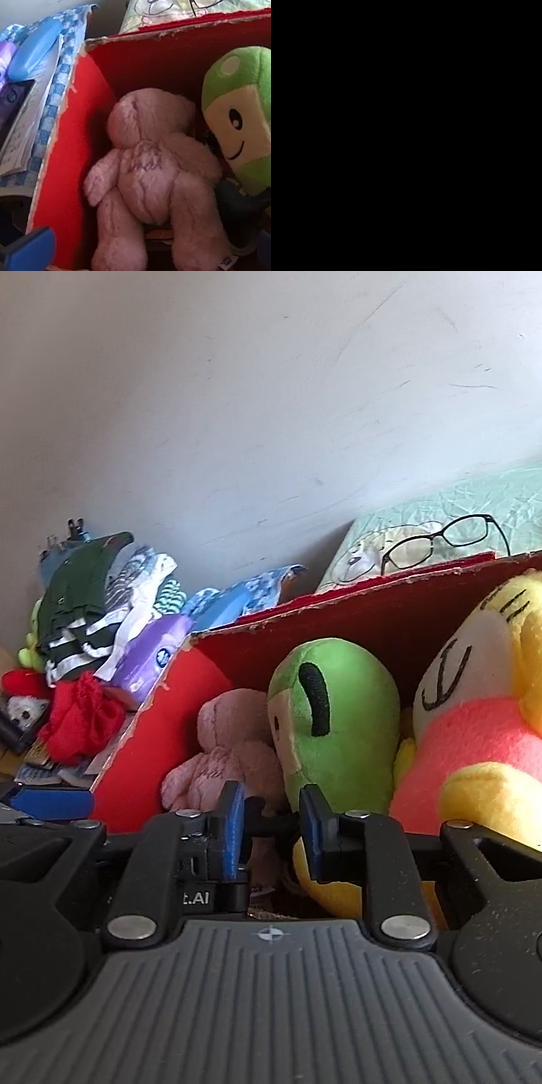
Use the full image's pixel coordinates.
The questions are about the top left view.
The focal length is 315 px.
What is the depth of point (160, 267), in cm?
22.2
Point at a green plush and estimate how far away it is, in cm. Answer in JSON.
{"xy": [263, 126], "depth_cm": 17.9}
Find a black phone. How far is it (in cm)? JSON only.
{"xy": [1, 126], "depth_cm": 44.2}
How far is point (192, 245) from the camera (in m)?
0.194
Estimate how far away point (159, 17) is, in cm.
46.3
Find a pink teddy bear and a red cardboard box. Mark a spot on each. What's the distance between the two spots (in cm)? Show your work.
Pink teddy bear: pixel (149, 168), depth ≈ 21.6 cm
Red cardboard box: pixel (73, 168), depth ≈ 22.2 cm
Difference in the image plane ≈ 5.5 cm
Depth difference = 22.2 − 21.6 = 0.6 cm
Distance = √(difference in the image plane² + depth difference²) = √(5.5² + 0.6²) = 5.5 cm
